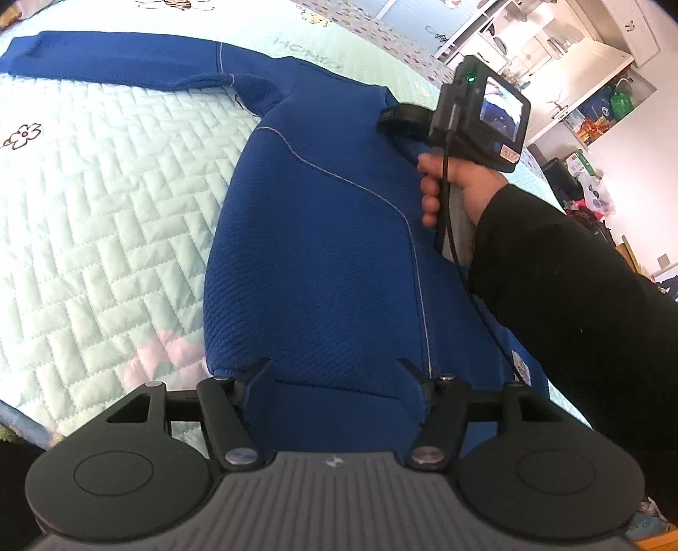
3D distance between the spot at pixel (576, 322) and the spot at pixel (95, 350)	29.1 centimetres
the spot at pixel (123, 234) camera distance	15.8 centimetres
distance the spot at pixel (547, 148) to the spot at pixel (123, 234)	308.2 centimetres
far object the spot at pixel (351, 165) vs the spot at pixel (547, 148)	the spot at pixel (547, 148)
the spot at pixel (95, 350) z distance from camera	12.4 centimetres
